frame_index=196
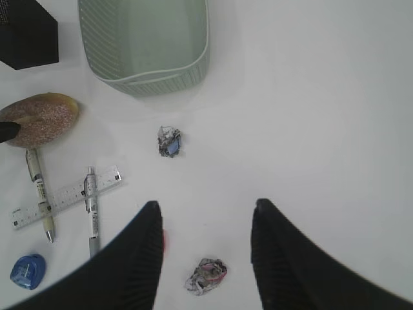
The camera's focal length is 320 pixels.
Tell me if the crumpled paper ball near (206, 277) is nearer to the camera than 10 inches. no
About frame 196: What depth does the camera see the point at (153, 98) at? 18.0 inches
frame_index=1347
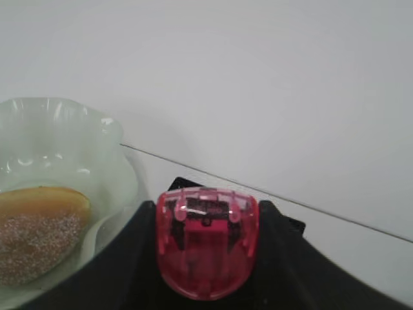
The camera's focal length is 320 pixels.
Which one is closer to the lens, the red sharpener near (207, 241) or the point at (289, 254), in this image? the point at (289, 254)
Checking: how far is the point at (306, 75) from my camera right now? 15.7 inches
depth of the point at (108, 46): 18.8 inches
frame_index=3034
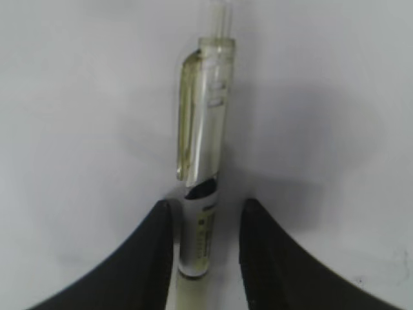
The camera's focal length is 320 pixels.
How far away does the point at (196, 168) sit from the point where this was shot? 4.0 inches
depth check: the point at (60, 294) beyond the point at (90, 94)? no
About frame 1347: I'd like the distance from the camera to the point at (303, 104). 14.3 inches
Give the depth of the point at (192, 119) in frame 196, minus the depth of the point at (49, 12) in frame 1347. -5.0 inches
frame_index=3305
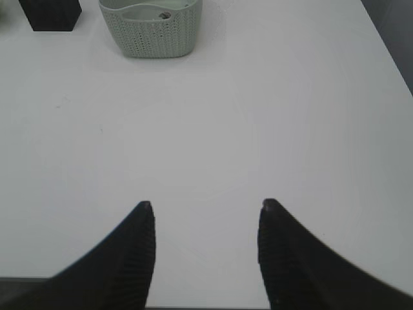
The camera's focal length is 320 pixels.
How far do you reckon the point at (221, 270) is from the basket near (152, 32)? 13.5 inches
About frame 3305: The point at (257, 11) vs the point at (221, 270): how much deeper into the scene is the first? 11.1 inches
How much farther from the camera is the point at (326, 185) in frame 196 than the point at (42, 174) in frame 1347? 3.5 inches
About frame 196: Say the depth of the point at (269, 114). 17.0 inches
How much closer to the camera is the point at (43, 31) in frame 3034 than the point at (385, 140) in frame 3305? 12.4 inches
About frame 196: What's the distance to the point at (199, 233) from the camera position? 16.2 inches
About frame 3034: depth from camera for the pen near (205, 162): 4.0 inches
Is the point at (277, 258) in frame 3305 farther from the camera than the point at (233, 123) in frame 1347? no
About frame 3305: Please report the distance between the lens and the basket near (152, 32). 18.7 inches
